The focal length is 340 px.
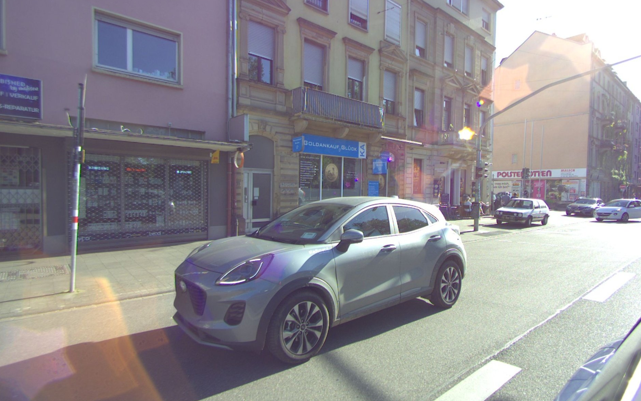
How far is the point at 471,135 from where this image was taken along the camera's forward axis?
19763 millimetres

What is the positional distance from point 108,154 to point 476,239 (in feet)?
40.0

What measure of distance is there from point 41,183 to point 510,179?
52363 millimetres

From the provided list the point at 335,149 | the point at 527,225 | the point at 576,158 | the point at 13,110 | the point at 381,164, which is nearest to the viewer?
the point at 13,110

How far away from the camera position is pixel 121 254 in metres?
8.23

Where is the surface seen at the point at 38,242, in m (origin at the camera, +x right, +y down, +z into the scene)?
(-7.17, 1.02, 8.60)

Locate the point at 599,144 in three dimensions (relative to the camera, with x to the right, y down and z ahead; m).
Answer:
(34.95, -6.72, 42.75)

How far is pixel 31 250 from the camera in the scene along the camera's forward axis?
8.53m

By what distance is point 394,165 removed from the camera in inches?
683

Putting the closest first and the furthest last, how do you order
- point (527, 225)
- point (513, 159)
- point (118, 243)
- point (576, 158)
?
point (118, 243) < point (527, 225) < point (576, 158) < point (513, 159)

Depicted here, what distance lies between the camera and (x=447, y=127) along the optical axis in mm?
20310

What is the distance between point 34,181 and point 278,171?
702cm

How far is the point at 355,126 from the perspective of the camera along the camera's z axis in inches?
567

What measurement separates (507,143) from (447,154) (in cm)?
3508

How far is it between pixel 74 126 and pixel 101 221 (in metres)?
2.45

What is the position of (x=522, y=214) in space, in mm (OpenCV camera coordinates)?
(10255, 666, 17355)

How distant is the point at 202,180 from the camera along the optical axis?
421 inches

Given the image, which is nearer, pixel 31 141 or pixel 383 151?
pixel 31 141

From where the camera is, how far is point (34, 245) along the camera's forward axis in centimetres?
860

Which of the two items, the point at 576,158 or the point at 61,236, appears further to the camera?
the point at 576,158

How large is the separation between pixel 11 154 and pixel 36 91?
199cm

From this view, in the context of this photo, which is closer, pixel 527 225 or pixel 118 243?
pixel 118 243

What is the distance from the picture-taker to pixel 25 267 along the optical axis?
684 cm
